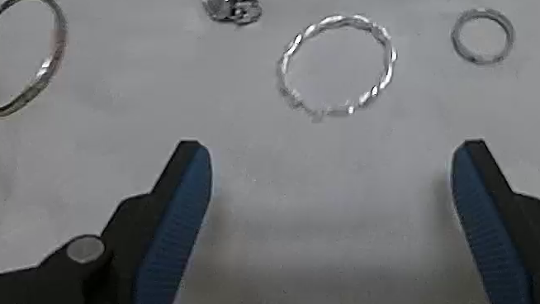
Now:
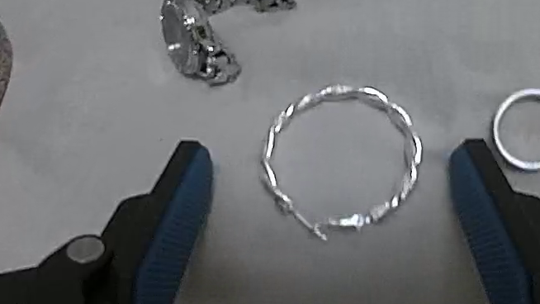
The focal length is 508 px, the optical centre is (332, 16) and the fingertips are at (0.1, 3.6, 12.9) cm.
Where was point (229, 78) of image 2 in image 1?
[253, 18]
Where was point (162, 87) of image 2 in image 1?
[198, 33]
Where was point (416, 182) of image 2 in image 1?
[391, 78]
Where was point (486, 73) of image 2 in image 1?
[447, 1]
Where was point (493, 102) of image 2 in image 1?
[453, 18]
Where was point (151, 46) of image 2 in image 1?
[188, 4]
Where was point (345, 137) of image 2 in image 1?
[341, 50]
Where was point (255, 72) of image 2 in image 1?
[272, 13]
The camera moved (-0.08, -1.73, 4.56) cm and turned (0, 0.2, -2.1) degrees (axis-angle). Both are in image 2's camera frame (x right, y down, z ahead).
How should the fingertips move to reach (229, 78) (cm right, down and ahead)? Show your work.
Match in image 1: (253, 18)
Lens distortion: small
Without the rotation = (253, 18) rotated by (0, -0.2, 2.1) degrees = (251, 15)
Parallax in y = 15 − 78 = -63 px
Pixels from centre = 15 − 16 = -1 px
Depth = (focal length × move down − pixels from centre × move ahead) ÷ parallax = (508 × (-1.73) − (-1) × 4.56) ÷ (-63) = (-878.84 − (-4.56)) ÷ (-63) = -874.28 ÷ (-63) = 13.9 cm
Right of the camera = (x − centre x) × depth ÷ focal length = (229 − 332) × 13.9 ÷ 508 = -2.8 cm
Down from the camera = (y − centre y) × depth ÷ focal length = (78 − 16) × 13.9 ÷ 508 = 1.7 cm
From the fingertips = (right, down, depth) − fingertips = (-2.8, 1.7, 13.9) − (0.1, 3.6, 12.9) = (-2.9, -1.9, 1.0) cm
Between the fingers? maybe
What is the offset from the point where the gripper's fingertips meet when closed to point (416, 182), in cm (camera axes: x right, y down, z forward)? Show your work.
Match in image 1: (391, 78)
Lens distortion: small
Without the rotation = (391, 78) rotated by (0, -0.2, 2.1) degrees = (387, 80)
Parallax in y = 80 − 182 = -102 px
Pixels from centre = 80 − 16 = 64 px
Depth = (focal length × move down − pixels from centre × move ahead) ÷ parallax = (508 × (-1.73) − 64 × 4.56) ÷ (-102) = (-878.84 − 291.84) ÷ (-102) = -1170.68 ÷ (-102) = 11.5 cm
Right of the camera ≈ 2.0 cm
Down from the camera ≈ 4.0 cm
From the fingertips = (right, down, depth) − fingertips = (2.0, 4.0, 11.5) − (0.1, 3.6, 12.9) = (1.9, 0.4, -1.4) cm
Between the fingers? yes
